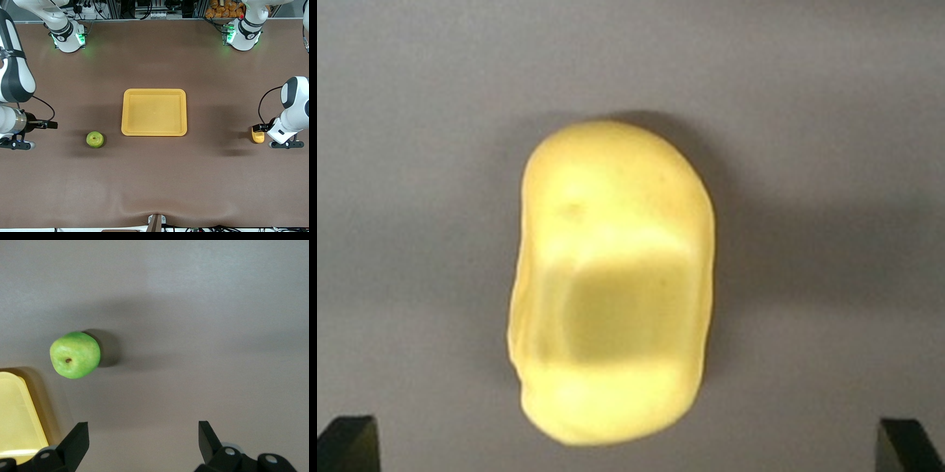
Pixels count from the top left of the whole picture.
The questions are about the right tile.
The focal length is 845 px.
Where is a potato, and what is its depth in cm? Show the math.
Pixel: (613, 283)
Edges: (597, 443), (630, 125)
Apparent span = √((630 − 597)² + (443 − 125)²) = 320 px
Real span ≈ 8.8 cm
Depth = focal length × real span ÷ apparent span = 845 × 8.8 ÷ 320 = 23.2 cm
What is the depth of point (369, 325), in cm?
27.2
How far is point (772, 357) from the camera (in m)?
0.27
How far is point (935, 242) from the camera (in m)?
0.25
